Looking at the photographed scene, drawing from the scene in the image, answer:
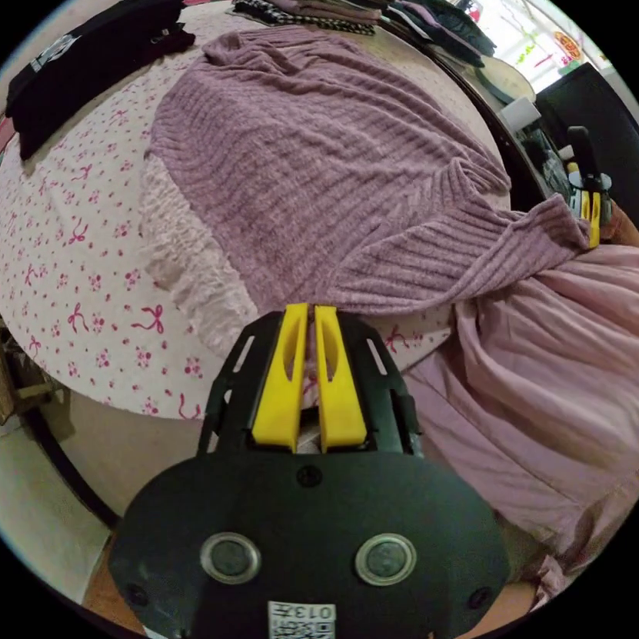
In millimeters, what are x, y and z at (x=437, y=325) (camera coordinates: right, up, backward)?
(143, -8, -242)

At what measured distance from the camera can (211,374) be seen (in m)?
0.171

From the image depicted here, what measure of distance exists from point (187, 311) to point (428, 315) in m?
0.252

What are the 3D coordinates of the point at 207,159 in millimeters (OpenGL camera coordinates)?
(-108, 154, -158)

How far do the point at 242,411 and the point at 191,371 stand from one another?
0.426ft

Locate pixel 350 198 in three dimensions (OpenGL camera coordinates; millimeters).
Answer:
(33, 125, -203)

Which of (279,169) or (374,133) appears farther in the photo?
(374,133)

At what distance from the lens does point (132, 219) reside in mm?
147

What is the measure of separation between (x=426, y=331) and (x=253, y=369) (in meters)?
0.217

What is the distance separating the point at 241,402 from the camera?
7.0 cm

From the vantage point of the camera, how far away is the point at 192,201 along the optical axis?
164 millimetres

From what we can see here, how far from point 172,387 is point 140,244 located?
0.441 feet

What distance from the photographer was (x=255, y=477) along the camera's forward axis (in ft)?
0.152

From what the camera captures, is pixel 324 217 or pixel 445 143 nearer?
pixel 324 217

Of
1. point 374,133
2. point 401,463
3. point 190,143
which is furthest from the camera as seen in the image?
point 374,133

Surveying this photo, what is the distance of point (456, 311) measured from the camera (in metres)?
0.246

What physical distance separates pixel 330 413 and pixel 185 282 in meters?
0.164

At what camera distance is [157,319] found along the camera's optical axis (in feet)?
0.514

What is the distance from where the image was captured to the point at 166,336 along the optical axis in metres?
0.159

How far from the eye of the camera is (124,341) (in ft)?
0.480

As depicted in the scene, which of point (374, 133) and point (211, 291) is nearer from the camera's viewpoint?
point (211, 291)

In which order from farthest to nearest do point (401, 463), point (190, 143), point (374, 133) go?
point (374, 133) > point (190, 143) > point (401, 463)

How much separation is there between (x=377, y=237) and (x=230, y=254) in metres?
0.144
